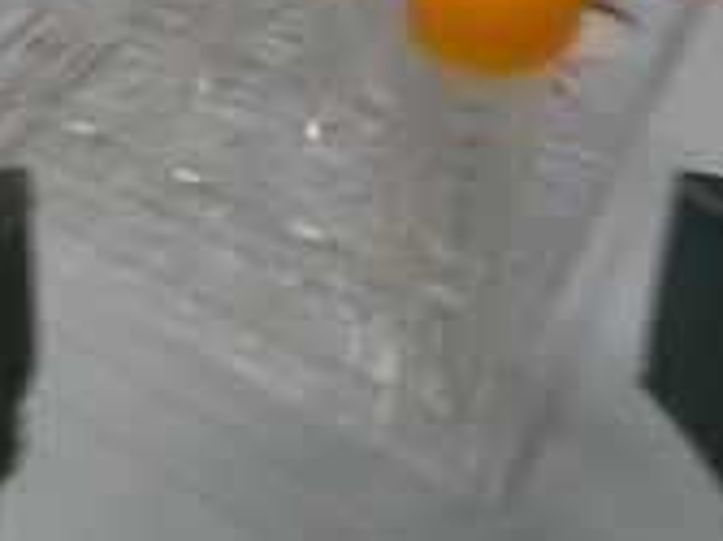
**Question:** The point at 19,240 — depth? Round it. Reply in plain English.
**Answer:** Its depth is about 9 cm.

**Question:** Give me the range from the camera to the point at 75,530. Round it. Reply in plain English.
**Answer:** I'd estimate 19 cm.

**Question:** Can you measure the point at 75,530 to the point at 508,28? Round it. Reply in plain English.
**Answer:** That's roughly 14 cm.

**Question:** Quick one: the point at 712,80 nearer the lens than the point at 127,71? Answer yes or no.
**Answer:** No.

